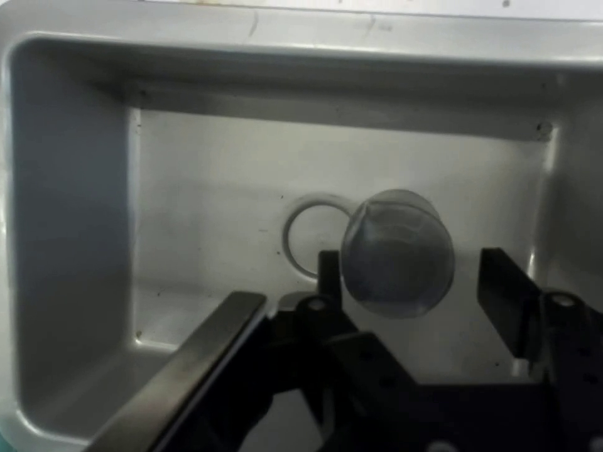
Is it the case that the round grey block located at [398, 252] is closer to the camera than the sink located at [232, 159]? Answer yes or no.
Yes.
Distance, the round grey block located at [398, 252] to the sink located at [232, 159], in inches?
4.3 inches.
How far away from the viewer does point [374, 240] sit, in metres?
0.164 metres.
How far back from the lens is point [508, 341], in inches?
5.4 inches.
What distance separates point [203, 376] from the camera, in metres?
0.096 metres.
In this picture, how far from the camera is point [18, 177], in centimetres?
19.6 centimetres.
